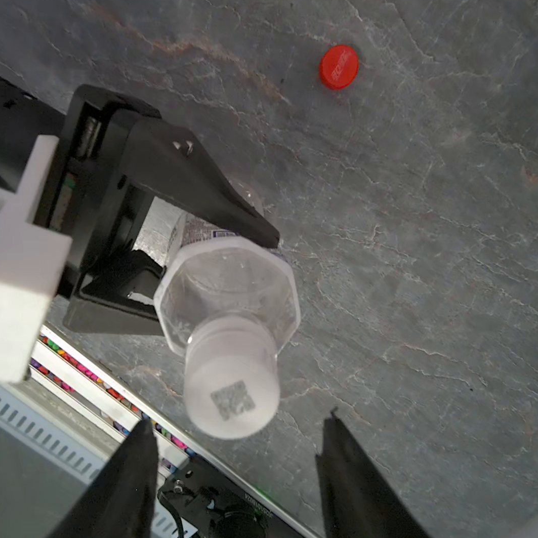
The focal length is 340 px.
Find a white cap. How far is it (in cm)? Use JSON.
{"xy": [232, 389], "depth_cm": 10.2}
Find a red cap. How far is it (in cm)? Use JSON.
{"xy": [340, 63], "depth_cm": 26.5}
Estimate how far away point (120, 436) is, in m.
0.38
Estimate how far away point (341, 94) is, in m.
0.28
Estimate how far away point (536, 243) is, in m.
0.31
